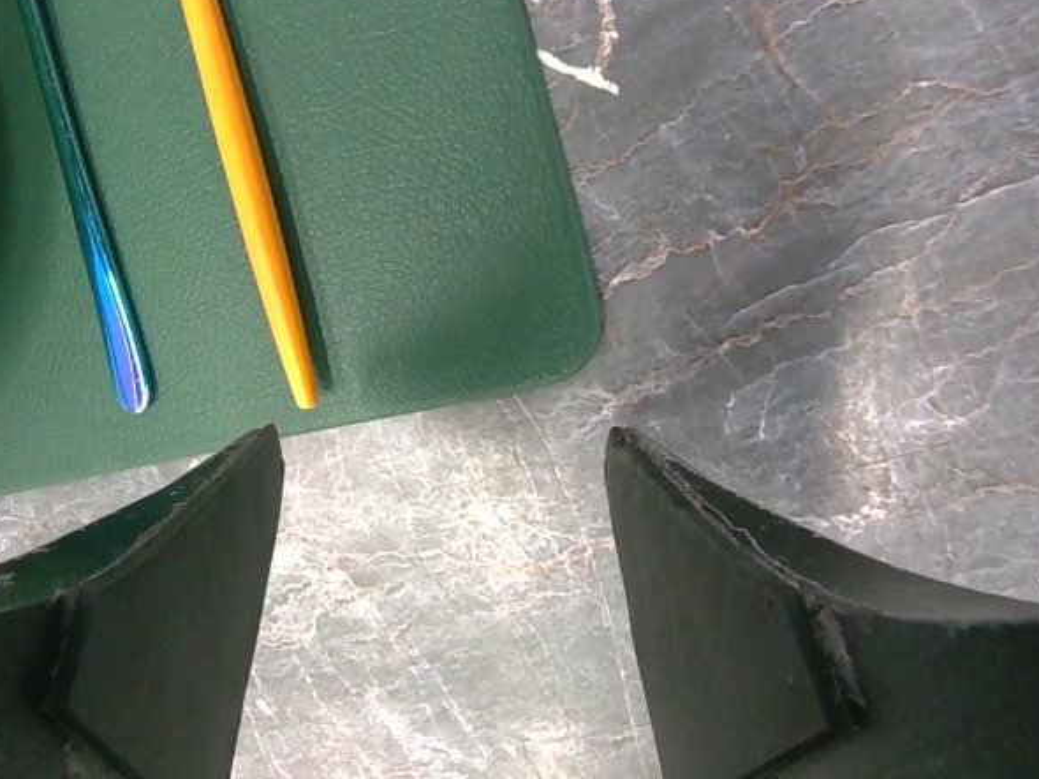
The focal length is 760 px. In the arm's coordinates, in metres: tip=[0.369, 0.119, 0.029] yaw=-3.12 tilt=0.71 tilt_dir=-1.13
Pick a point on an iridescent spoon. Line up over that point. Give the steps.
Iridescent spoon: pixel (115, 307)
Where the gripper would land: (474, 411)
Error right in the picture ≈ -0.093 m
Error up in the picture ≈ 0.019 m
Picture right, in the arm's axes = (cos(yaw), sin(yaw)) = (cos(-3.12), sin(-3.12)) = (-1.000, -0.022)
Picture up, in the arm's axes = (-sin(yaw), cos(yaw)) = (0.022, -1.000)
Move = error right × picture right + error up × picture up = -0.093 × (-1.000, -0.022) + 0.019 × (0.022, -1.000) = (0.093, -0.017) m
Goal = tip + move = (0.369, 0.119) + (0.093, -0.017) = (0.462, 0.102) m
Distance to move = √(0.093² + (-0.017)²) = 0.095 m
Already lined up (within 0.02 m)? 0.095 ≥ 0.02, so no
